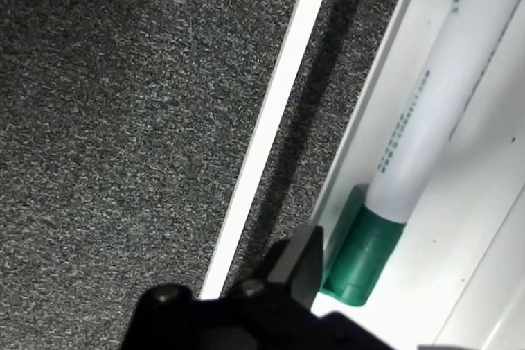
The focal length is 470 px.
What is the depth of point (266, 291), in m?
0.114
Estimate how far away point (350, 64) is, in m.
0.807
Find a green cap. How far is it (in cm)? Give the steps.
Location: (366, 252)
Opposite edges: (341, 245), (383, 268)
Size in pixels = sqrt((383 - 341)**2 + (268 - 245)**2) = 48 px
Real size ~ 1.6 cm
Depth = focal length * real size / size in pixels = 470 * 1.6 / 48 = 15.7 cm
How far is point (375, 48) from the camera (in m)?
0.805
